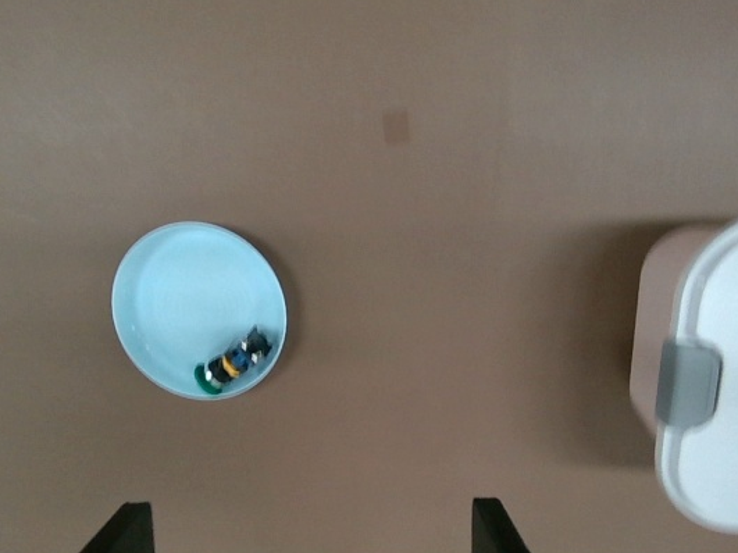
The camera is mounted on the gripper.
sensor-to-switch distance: No switch in this image.
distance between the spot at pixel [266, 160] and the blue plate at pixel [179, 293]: 17cm.
